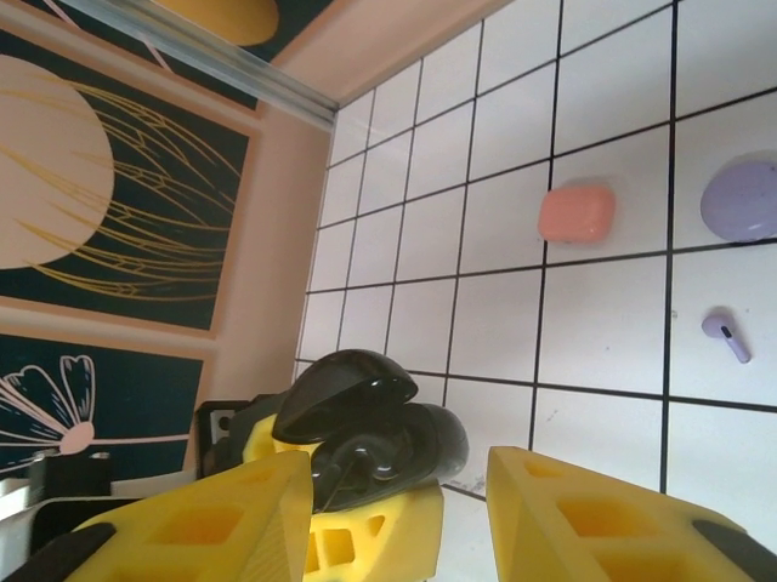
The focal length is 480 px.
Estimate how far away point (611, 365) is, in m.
0.346
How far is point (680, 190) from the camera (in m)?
0.333
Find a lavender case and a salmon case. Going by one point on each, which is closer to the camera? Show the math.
Lavender case: at (743, 200), depth ≈ 28.6 cm
Salmon case: at (579, 212), depth ≈ 37.1 cm
Depths: 28.6 < 37.1
Closer: lavender case
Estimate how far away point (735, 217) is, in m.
0.289
